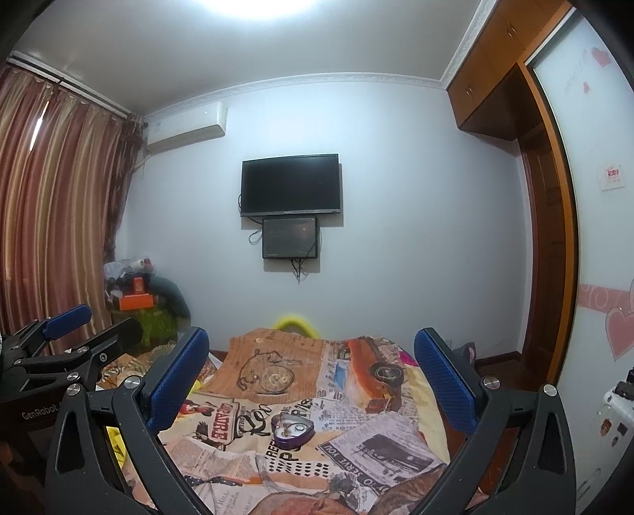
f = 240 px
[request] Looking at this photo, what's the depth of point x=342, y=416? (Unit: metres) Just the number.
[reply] 0.53
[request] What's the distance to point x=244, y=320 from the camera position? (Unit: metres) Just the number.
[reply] 1.82
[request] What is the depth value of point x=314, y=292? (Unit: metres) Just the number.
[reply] 1.75
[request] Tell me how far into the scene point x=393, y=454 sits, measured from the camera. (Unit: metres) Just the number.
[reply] 0.36
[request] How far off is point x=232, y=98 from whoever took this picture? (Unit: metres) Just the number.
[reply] 1.78
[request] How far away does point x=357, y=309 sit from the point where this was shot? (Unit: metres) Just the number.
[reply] 1.71
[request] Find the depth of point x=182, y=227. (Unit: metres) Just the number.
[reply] 1.86
